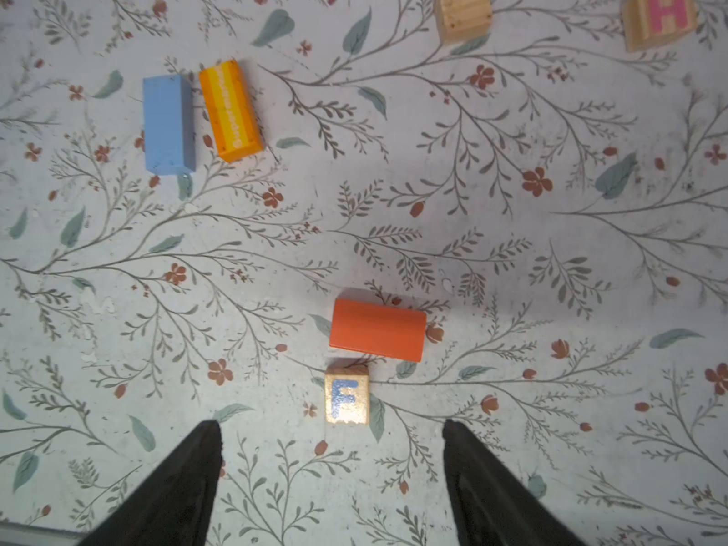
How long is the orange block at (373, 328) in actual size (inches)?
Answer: Best guess, 2 inches.
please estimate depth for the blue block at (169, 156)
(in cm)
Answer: 21 centimetres.
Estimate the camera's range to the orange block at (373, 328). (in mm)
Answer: I'd say 196 millimetres.
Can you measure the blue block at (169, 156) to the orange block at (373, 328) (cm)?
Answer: 18 centimetres
